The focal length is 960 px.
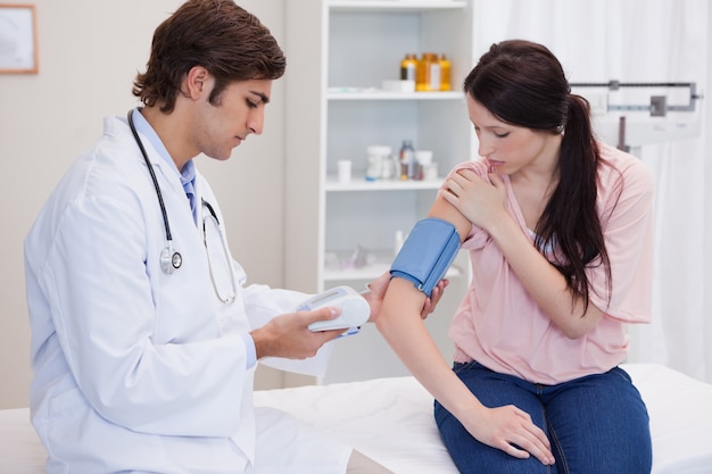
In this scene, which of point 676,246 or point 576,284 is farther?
point 676,246

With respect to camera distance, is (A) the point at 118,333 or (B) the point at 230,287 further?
(B) the point at 230,287

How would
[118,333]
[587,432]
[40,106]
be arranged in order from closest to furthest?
[118,333]
[587,432]
[40,106]

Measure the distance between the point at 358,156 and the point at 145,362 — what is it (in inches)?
77.1

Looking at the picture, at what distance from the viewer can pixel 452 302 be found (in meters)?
3.31

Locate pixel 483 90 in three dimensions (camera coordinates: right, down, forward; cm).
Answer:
(26, -29, 192)

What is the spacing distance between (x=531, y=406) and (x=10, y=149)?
1976mm

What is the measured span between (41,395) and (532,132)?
1.07 metres

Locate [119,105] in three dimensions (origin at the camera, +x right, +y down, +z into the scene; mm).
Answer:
(-785, -439, 3180)

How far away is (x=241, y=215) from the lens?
3.39m

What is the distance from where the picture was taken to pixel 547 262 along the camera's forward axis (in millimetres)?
1969

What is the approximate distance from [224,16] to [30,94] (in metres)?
1.57

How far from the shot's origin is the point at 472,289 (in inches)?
85.4

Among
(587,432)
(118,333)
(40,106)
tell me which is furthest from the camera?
(40,106)

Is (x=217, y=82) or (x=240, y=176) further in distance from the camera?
(x=240, y=176)

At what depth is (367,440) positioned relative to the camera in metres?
2.03

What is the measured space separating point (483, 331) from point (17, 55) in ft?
6.07

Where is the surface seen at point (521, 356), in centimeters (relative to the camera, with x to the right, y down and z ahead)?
(35, 25, 203)

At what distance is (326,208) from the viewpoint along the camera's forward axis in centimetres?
346

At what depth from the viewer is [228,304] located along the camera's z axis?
186cm

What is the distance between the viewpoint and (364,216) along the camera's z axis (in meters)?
3.47

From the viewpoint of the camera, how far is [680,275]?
358 centimetres

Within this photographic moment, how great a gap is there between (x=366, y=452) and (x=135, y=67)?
1.75 metres
